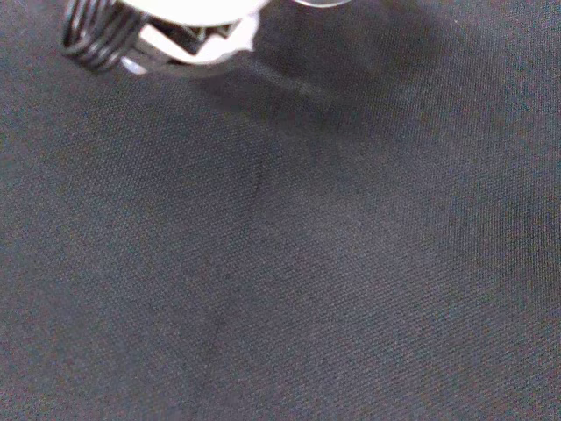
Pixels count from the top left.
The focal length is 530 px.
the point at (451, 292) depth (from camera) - 12.9 centimetres
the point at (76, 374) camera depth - 10.9 centimetres
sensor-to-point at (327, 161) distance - 13.8 centimetres
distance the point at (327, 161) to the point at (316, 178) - 0.6 centimetres
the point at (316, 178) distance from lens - 13.5 centimetres
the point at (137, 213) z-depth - 12.4 centimetres
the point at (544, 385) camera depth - 12.4 centimetres
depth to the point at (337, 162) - 13.8 centimetres
